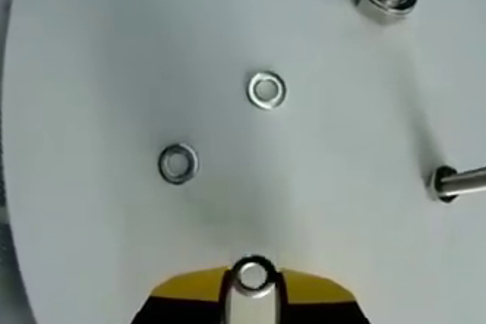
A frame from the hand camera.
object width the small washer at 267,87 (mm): 19
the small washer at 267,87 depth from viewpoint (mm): 146
